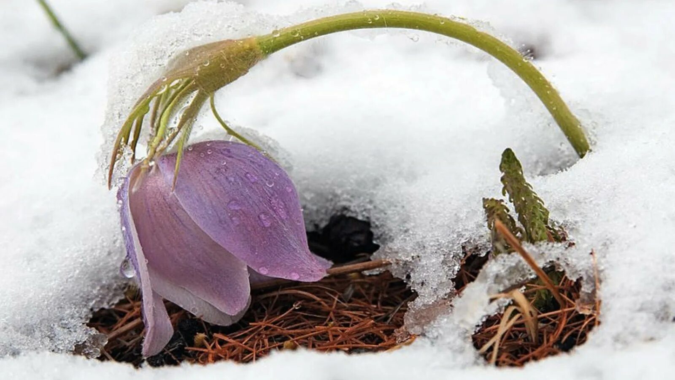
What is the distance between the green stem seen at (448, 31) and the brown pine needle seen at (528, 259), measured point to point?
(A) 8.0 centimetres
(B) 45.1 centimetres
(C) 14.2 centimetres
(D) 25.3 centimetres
A
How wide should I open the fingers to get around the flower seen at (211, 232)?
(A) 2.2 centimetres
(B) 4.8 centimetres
B
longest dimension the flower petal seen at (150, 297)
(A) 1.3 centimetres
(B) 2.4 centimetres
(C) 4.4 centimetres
C
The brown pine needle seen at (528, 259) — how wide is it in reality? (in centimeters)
0.2 centimetres
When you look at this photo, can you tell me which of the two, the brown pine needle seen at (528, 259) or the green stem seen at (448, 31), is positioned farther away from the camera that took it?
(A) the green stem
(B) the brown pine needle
A
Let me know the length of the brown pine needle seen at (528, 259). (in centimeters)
2.6 centimetres
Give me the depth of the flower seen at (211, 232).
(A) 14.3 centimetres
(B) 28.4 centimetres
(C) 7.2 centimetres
B
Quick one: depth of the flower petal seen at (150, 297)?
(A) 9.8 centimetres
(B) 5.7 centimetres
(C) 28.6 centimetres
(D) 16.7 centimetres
C
